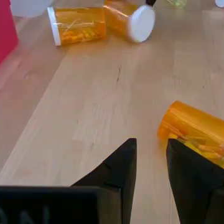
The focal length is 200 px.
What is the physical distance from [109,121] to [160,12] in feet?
0.738

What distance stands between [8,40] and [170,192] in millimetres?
242

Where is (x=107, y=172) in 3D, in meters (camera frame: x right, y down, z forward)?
(-0.001, 0.020, 0.068)

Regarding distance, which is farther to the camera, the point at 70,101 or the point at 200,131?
the point at 70,101

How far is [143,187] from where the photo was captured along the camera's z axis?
15.5 centimetres

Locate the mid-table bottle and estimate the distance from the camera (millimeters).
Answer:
[206,133], 147 millimeters

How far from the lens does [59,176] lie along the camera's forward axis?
164 mm

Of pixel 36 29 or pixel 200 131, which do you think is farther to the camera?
pixel 36 29

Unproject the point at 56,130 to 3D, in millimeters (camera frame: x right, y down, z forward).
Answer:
(-50, 17, 190)

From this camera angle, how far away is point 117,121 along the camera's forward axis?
0.194 m

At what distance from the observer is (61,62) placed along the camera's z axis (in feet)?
0.813

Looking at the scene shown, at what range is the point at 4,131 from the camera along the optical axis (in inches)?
7.51

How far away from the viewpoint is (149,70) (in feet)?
0.777

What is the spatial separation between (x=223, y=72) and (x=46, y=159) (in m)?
0.217

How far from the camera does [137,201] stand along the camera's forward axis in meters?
0.149

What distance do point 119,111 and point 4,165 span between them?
10.8cm

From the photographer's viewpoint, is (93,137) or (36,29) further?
(36,29)

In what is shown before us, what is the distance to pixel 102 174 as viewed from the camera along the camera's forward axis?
0.067m
